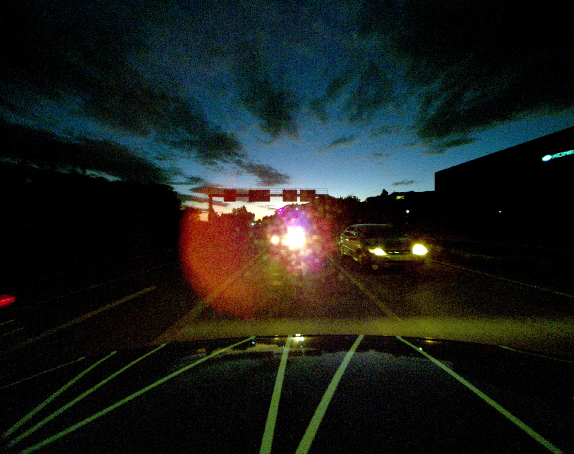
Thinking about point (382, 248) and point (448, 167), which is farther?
point (448, 167)

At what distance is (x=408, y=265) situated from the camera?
5.84 metres

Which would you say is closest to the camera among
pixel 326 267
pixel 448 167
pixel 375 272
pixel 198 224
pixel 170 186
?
pixel 375 272

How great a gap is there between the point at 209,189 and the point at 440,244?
120 ft

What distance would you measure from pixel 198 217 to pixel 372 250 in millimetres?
36410

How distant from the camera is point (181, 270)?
27.5 feet

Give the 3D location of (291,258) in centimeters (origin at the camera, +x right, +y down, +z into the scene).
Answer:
(22, 155, 1049)

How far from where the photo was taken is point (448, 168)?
55504 mm

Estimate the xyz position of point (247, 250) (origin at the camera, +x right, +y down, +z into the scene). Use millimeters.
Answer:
(-2669, 1600, 14314)

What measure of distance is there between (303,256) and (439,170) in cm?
6618

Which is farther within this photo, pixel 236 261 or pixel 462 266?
pixel 236 261

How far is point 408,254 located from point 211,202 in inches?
1474

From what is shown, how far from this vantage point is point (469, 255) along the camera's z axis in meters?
7.40

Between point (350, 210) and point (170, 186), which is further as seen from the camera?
point (350, 210)

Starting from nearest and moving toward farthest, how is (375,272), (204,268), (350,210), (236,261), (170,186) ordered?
(375,272)
(204,268)
(236,261)
(170,186)
(350,210)

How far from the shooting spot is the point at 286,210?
79.9 ft

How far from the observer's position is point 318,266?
814 centimetres

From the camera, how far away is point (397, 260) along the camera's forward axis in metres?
5.87

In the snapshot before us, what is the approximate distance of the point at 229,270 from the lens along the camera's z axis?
8.11 m

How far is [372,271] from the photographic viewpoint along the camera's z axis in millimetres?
7030

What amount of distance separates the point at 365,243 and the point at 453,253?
4194mm

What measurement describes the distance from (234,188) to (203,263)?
30657 mm

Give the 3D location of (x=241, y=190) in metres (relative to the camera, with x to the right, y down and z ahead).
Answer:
(-8.35, -6.56, 38.71)
